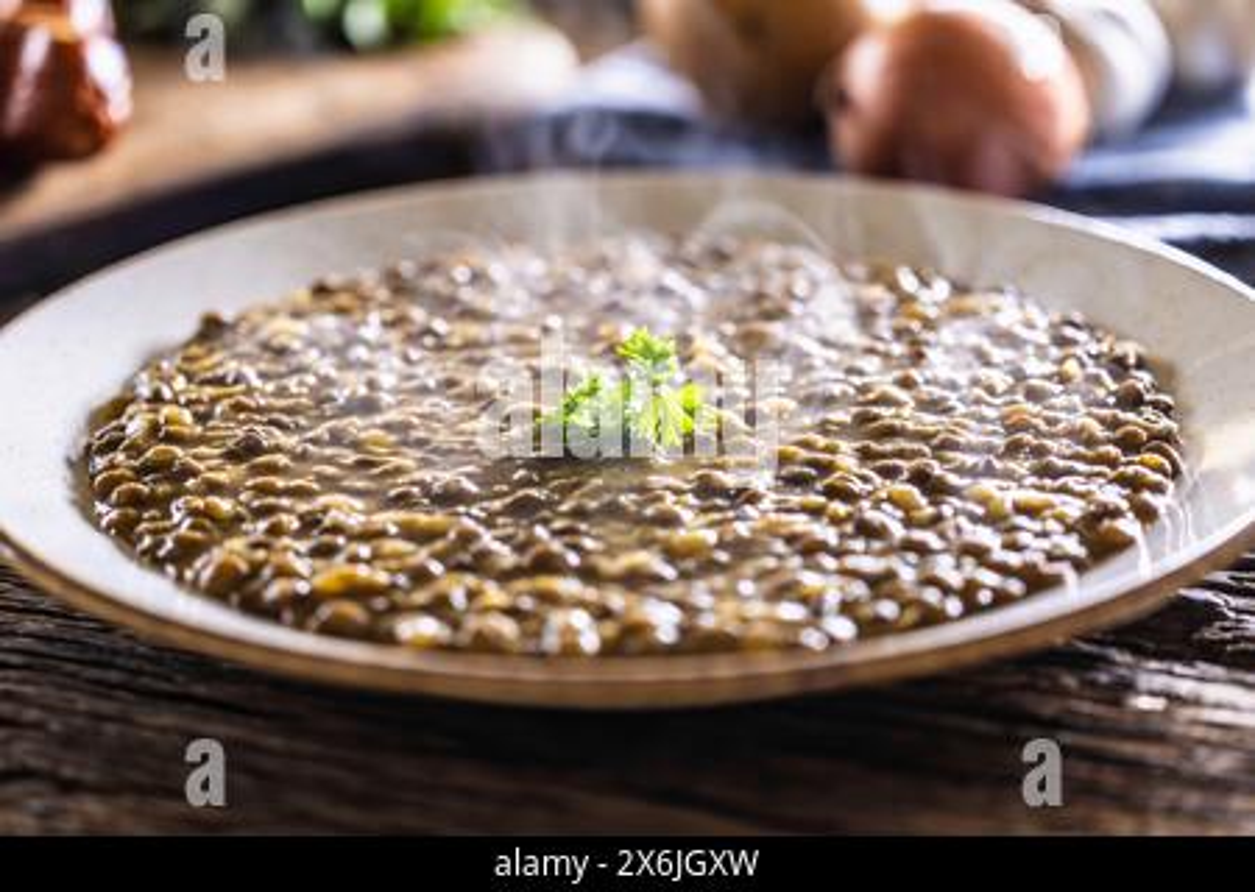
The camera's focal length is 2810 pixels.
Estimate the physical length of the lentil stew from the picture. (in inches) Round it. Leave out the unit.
7
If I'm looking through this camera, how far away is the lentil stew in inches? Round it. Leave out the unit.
18
